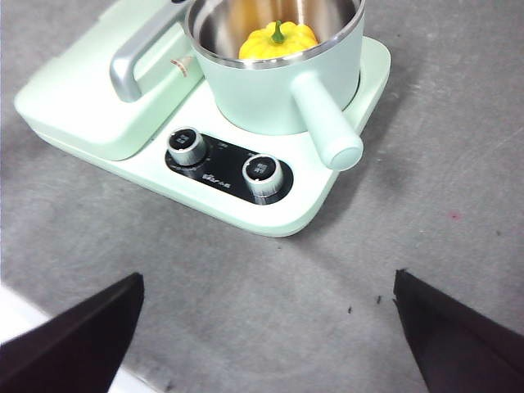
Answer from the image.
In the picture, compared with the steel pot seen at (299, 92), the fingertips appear lower.
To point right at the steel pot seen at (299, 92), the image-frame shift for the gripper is up.
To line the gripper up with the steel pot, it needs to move 24 millimetres to the right.
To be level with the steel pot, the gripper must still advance 201 millimetres.
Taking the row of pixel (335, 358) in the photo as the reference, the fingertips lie above it.
